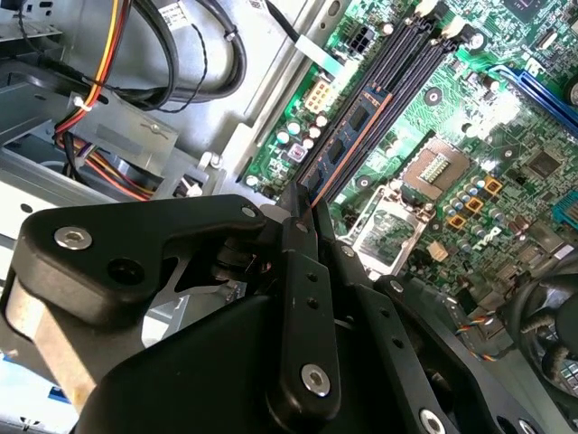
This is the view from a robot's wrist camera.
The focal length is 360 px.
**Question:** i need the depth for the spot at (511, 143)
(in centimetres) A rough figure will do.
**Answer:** 26 centimetres

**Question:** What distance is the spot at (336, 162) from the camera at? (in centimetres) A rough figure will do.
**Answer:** 24 centimetres

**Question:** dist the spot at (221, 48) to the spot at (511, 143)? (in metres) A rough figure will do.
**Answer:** 0.21 metres

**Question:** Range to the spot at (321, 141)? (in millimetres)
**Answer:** 248 millimetres

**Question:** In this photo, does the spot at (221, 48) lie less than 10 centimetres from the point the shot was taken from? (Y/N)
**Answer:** N

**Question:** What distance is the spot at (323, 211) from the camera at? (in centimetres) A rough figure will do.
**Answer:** 14 centimetres

